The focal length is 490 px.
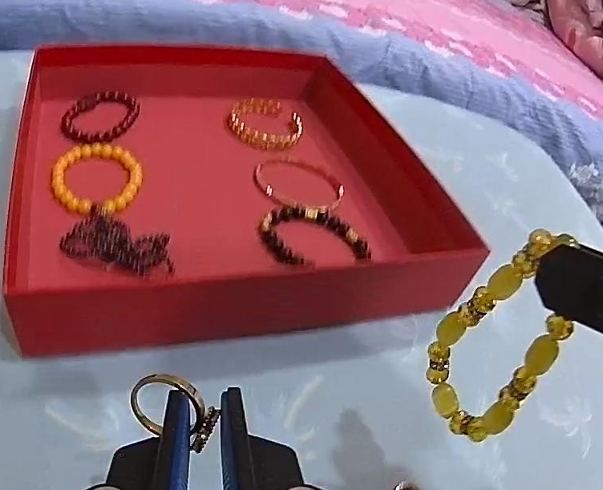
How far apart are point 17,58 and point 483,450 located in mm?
476

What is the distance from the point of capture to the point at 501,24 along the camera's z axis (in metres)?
0.944

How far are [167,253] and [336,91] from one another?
0.700ft

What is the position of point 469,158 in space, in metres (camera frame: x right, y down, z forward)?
(0.161, -0.082, 0.444)

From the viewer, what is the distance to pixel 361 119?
363 mm

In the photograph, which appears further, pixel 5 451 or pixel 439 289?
pixel 439 289

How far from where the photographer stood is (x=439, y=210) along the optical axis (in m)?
0.293

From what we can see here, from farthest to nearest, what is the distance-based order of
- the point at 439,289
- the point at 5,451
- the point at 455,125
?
the point at 455,125 > the point at 439,289 > the point at 5,451

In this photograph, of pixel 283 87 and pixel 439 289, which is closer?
pixel 439 289

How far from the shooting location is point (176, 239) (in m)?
0.269

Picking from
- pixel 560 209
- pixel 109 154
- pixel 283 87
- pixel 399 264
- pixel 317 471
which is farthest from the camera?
pixel 560 209

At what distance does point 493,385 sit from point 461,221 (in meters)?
0.095

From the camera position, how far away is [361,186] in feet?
1.167

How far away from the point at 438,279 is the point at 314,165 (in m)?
0.142

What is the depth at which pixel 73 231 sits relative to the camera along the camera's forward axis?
24.5cm

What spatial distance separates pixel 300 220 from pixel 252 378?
0.118 meters

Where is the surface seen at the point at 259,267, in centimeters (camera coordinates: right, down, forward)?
(-2.3, 1.2, 27.2)

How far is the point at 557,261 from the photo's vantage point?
0.126m

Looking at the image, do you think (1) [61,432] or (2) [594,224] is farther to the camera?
(2) [594,224]

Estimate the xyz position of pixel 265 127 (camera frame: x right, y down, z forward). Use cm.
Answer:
(-2.6, -9.2, 37.9)

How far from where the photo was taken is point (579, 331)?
1.047 feet

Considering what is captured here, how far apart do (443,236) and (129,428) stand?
0.673 ft

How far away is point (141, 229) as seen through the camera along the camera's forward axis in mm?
267
